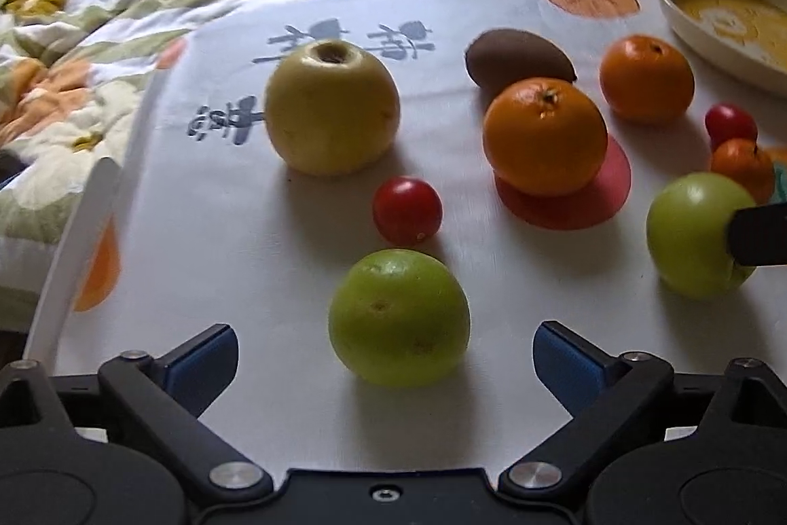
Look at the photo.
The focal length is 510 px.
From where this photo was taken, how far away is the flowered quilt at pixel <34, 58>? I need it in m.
Approx. 0.825 m.
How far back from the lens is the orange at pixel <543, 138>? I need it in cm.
Approx. 22.1 cm.
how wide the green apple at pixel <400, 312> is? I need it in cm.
Approx. 5.1 cm.
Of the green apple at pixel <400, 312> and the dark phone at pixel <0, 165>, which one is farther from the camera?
The dark phone.
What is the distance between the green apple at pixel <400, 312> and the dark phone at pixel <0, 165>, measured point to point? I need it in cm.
Approx. 80.8 cm.
